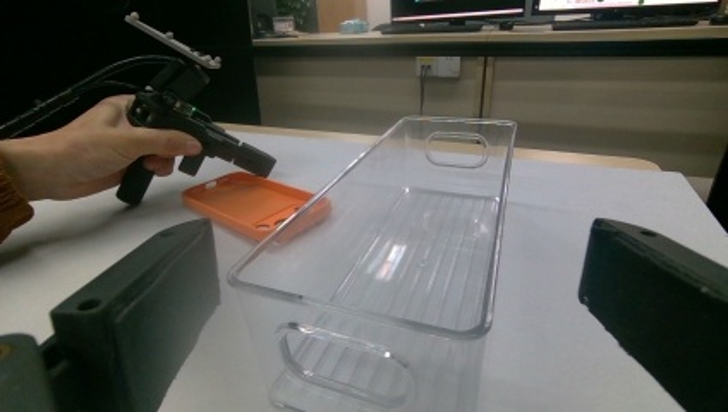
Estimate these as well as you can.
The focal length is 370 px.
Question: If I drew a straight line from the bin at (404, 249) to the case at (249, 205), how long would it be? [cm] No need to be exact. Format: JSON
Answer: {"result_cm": 17}

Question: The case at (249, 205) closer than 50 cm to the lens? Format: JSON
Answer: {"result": true}

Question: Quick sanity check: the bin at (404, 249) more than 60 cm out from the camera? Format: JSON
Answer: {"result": false}

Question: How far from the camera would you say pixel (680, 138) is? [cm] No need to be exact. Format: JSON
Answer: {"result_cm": 128}

